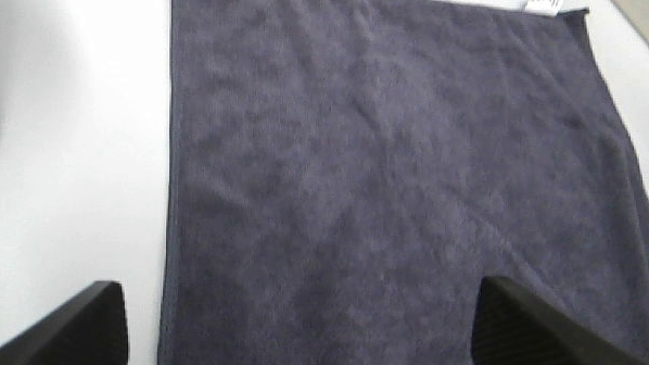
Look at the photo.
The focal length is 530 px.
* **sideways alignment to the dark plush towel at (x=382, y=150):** right 2.2 in
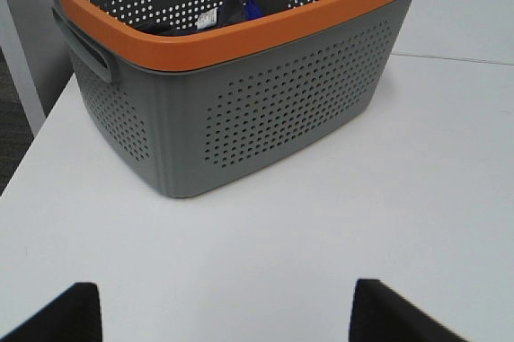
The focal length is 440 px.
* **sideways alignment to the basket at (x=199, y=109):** left 0.7 in
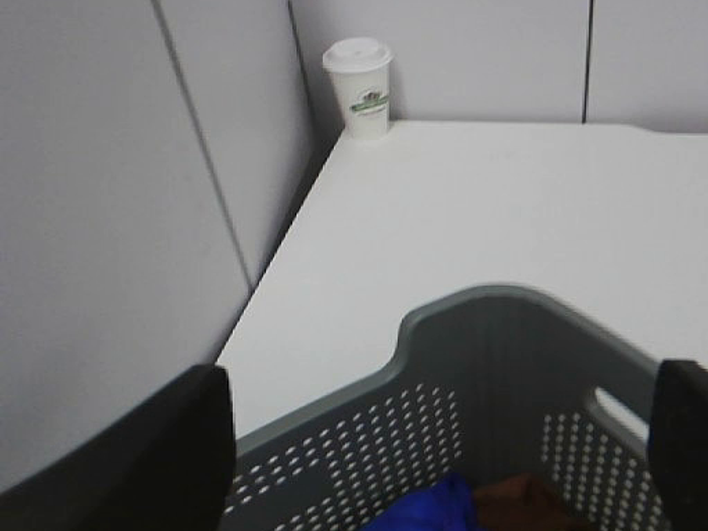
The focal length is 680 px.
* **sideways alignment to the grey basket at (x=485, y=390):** right 1.3 in
